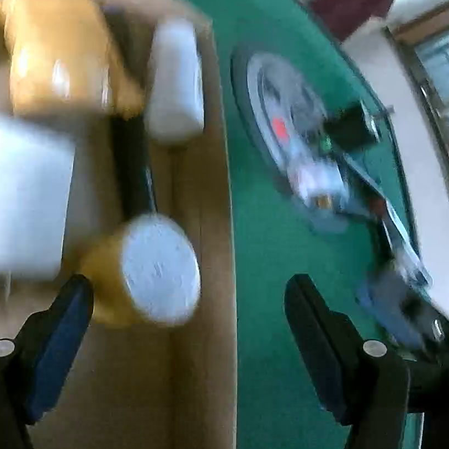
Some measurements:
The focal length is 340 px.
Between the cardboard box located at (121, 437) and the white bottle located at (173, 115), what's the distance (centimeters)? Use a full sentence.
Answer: Measured point to point, the cardboard box located at (121, 437) and the white bottle located at (173, 115) are 15.3 centimeters apart.
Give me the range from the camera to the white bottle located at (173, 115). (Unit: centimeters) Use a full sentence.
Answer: The white bottle located at (173, 115) is at a depth of 16.7 centimeters.
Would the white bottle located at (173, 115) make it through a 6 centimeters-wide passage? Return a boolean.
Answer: True
